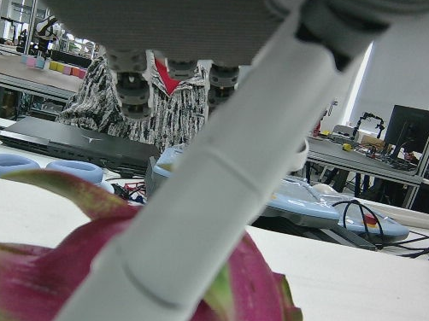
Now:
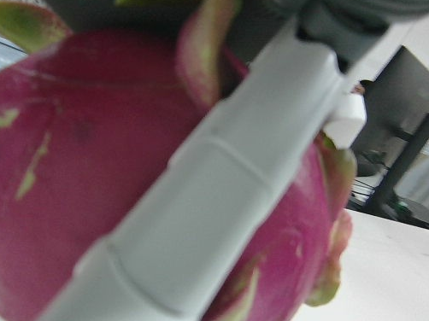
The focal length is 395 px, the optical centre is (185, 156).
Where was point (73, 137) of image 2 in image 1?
out of view
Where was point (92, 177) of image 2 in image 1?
out of view
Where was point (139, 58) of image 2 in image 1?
out of view
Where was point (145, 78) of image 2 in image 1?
out of view
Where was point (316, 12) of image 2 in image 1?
on the gripper
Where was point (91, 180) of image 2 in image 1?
out of view
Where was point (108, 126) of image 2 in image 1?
out of view
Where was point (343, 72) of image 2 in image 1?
on the gripper
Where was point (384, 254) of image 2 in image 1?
out of view
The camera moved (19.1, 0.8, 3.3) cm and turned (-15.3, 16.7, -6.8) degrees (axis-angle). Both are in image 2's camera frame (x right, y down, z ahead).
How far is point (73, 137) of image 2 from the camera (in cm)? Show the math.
Match in image 1: out of view, so can't triangulate
Depth by eye ≈ 8.4 cm
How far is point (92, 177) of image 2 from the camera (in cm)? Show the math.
Match in image 1: out of view, so can't triangulate
Depth by eye ≈ 8.2 cm
